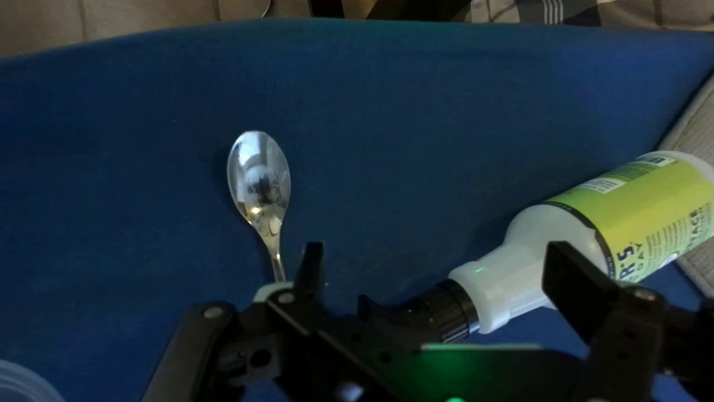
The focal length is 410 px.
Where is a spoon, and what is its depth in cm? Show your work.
Position in the image: (259, 172)
Edges: (236, 206), (287, 206)
Span in the image = 287 - 236 = 51 px
Physical span ~ 2.7 cm
Distance from the camera = focal length * physical span / span in the image = 410 * 2.7 / 51 = 21.7 cm
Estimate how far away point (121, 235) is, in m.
0.214
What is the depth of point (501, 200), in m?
0.281
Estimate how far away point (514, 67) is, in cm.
29.4
